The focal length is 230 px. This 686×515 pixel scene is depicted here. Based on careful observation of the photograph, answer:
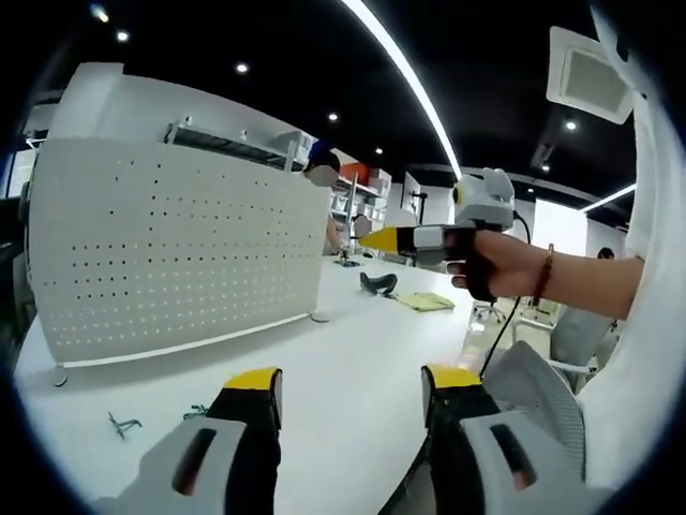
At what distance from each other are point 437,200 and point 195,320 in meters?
6.105

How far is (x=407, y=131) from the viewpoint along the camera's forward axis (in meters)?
3.628

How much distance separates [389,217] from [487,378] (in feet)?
18.113

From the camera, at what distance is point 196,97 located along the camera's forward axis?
1.741m

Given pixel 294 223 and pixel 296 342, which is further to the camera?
pixel 294 223

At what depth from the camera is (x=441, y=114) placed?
2.736 m

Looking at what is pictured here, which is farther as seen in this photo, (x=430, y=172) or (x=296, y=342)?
(x=430, y=172)

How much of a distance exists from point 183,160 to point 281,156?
2630mm

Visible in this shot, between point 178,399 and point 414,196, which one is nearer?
point 178,399

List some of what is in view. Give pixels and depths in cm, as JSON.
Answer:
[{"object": "table", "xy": [343, 349], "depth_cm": 48.6}]

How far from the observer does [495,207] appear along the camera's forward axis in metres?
0.211

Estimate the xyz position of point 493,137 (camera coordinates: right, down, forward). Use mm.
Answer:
(2522, -2168, 2903)

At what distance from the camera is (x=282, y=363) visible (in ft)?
1.286

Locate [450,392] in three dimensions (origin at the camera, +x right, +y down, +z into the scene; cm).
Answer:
(4.3, 5.4, 7.7)

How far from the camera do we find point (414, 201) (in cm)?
227.4

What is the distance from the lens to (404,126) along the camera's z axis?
3444 mm

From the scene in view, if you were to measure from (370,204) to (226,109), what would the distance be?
11.712ft

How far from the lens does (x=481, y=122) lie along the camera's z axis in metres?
2.607
